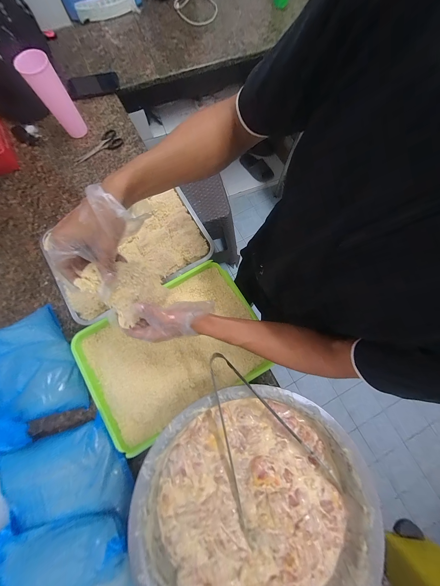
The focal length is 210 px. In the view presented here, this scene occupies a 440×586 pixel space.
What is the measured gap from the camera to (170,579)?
34.8 centimetres

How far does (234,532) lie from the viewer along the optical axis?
14.76 inches

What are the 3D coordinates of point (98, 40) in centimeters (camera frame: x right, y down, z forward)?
(-43.4, -89.9, 73.9)

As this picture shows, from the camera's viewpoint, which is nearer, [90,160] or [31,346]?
[31,346]

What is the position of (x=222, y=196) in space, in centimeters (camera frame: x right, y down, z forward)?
(1.3, -43.4, 92.9)

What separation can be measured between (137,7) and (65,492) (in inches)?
58.17

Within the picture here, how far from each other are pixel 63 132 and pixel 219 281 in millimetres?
700

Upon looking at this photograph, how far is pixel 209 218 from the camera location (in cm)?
92.9

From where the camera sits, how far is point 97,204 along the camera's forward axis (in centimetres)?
24.9

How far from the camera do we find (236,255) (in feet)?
4.71

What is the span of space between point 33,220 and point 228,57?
85.6cm

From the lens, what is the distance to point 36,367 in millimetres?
419

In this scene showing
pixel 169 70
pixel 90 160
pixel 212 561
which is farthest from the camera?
pixel 169 70

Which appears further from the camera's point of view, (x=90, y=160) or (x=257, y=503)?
(x=90, y=160)

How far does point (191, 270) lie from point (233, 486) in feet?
1.48

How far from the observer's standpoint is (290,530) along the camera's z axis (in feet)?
1.22

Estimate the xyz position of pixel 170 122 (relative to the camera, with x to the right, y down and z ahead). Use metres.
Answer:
(-0.221, -0.767, 0.931)

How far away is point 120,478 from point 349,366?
0.49m

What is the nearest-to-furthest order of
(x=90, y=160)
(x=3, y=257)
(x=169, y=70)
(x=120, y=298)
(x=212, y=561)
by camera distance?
(x=120, y=298)
(x=212, y=561)
(x=3, y=257)
(x=90, y=160)
(x=169, y=70)

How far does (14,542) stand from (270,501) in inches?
17.91

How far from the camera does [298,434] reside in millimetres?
416

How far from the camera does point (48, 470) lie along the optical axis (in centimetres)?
39.7

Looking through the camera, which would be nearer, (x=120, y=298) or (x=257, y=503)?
(x=120, y=298)
